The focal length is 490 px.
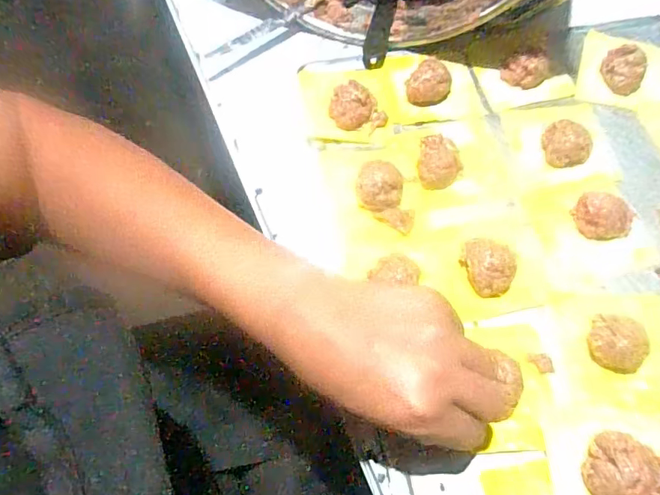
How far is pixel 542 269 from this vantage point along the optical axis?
0.340m

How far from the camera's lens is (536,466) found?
278 millimetres

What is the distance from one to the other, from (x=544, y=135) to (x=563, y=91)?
0.062 meters

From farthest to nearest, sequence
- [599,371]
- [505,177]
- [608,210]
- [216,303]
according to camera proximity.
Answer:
1. [505,177]
2. [608,210]
3. [599,371]
4. [216,303]

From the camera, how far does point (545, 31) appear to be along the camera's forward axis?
1.506 ft

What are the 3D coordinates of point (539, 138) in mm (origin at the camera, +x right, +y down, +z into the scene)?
(162, -84, 399)

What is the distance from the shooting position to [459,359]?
23.4 centimetres

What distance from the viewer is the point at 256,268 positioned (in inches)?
10.60

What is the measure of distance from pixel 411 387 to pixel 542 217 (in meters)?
0.198

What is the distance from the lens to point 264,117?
0.405 metres

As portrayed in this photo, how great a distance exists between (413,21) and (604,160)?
19.7cm

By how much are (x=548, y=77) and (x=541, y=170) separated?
9.7cm

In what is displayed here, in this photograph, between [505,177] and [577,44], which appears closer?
[505,177]

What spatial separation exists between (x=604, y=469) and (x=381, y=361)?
0.147 m

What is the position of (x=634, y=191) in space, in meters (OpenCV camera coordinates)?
(0.225, -0.040, 0.378)

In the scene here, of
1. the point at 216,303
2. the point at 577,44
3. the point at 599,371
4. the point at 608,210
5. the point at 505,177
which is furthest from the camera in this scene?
the point at 577,44

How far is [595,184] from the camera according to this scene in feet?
1.240

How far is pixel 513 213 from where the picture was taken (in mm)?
364

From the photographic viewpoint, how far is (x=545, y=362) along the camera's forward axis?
30.8 centimetres

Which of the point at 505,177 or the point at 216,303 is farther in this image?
the point at 505,177

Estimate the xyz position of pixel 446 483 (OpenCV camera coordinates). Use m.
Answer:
(0.066, 0.133, 0.269)

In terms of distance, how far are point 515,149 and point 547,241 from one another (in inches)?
3.35

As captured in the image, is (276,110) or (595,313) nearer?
(595,313)
